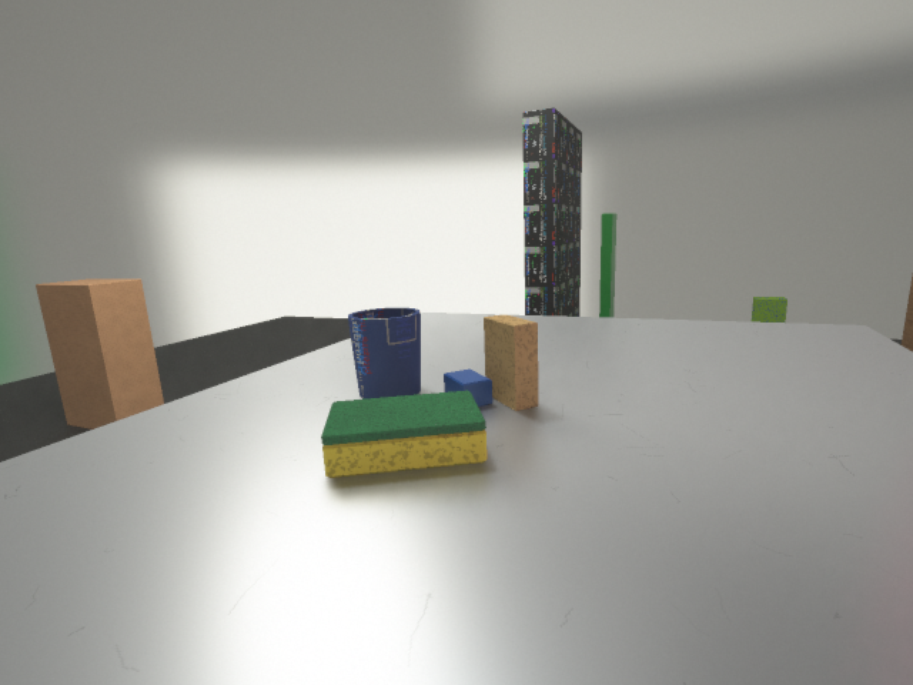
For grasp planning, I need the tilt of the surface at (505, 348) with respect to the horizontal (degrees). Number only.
90

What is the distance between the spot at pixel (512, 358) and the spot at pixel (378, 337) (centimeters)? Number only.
12

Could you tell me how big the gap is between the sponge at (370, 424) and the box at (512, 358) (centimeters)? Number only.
5

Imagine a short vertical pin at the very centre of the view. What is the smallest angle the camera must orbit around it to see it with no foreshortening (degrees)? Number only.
13

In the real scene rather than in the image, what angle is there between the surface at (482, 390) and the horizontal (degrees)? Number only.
89

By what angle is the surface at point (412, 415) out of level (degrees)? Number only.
0

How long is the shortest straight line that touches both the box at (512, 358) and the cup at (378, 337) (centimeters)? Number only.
6

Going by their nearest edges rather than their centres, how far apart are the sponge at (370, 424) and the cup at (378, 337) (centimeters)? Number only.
7

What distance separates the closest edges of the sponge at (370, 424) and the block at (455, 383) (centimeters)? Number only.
3

